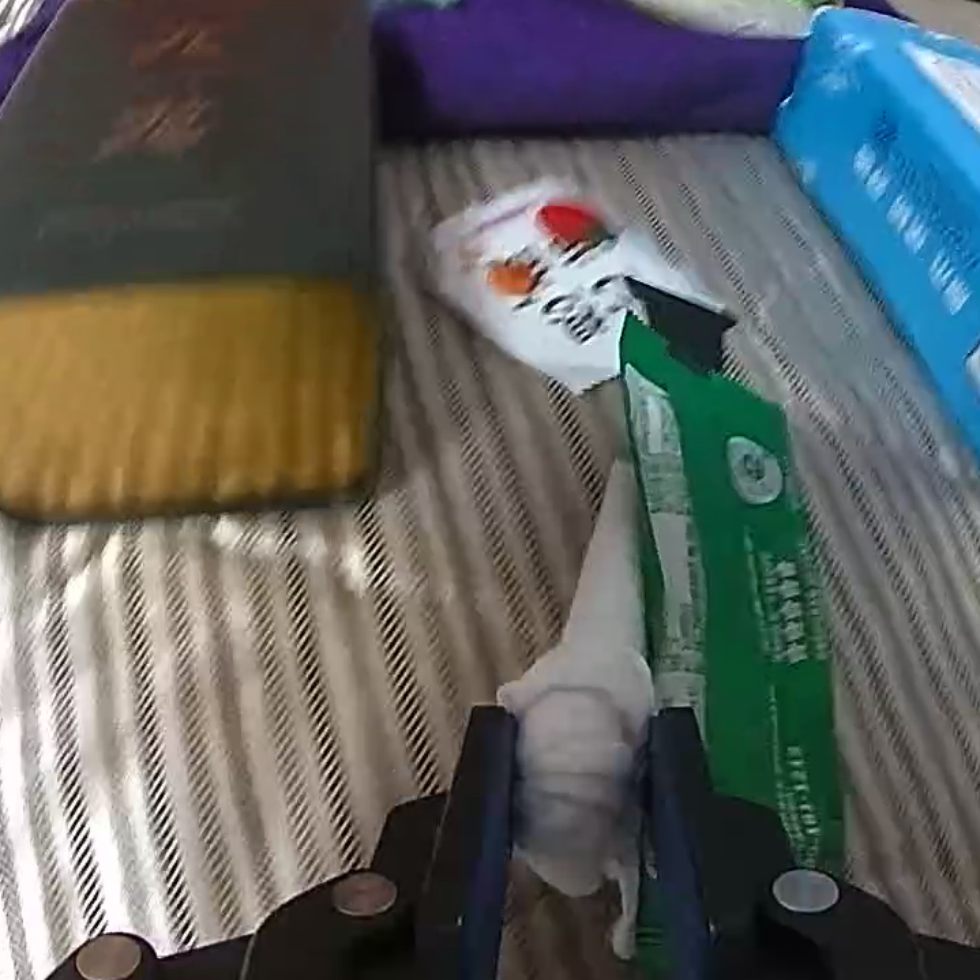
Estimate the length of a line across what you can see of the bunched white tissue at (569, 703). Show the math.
Actual span: about 2.2 cm
Endpoints: (497, 697), (651, 710)
Span in the image = sqrt((651 - 497)^2 + (710 - 697)^2) = 155 px
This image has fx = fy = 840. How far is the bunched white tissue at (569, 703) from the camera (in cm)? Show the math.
Distance from the camera = focal length * actual span / span in the image = 840 * 2.2 / 155 = 11.9 cm
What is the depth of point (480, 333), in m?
0.193
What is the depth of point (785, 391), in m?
0.207
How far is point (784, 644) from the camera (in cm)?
15.6
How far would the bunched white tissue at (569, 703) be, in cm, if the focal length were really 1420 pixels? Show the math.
Distance from the camera = focal length * actual span / span in the image = 1420 * 2.2 / 155 = 20.2 cm
